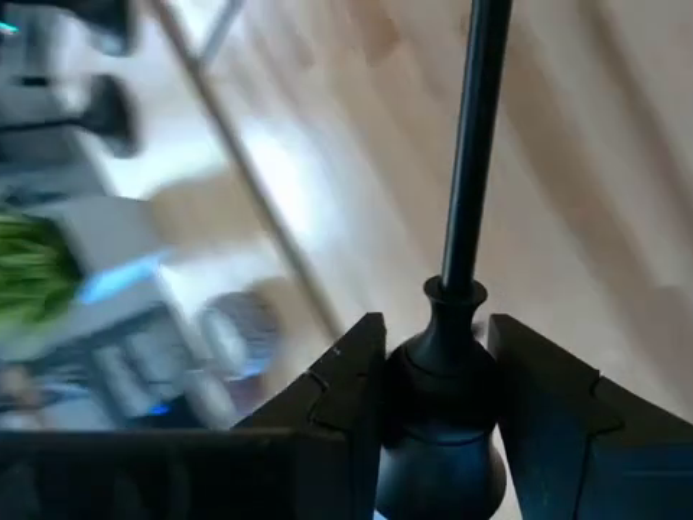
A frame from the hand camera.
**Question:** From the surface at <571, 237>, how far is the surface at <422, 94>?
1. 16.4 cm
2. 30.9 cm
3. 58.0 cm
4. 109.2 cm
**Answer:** 1. 16.4 cm

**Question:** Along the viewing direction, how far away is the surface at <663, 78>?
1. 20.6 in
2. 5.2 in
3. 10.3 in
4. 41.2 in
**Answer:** 3. 10.3 in

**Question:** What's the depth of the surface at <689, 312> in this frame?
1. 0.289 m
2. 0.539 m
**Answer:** 1. 0.289 m

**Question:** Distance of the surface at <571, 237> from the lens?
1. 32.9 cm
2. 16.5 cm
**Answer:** 1. 32.9 cm

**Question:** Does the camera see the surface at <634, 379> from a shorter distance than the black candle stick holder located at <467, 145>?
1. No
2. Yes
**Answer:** 1. No

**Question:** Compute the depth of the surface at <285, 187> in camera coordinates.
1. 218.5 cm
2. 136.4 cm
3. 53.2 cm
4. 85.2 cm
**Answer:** 3. 53.2 cm

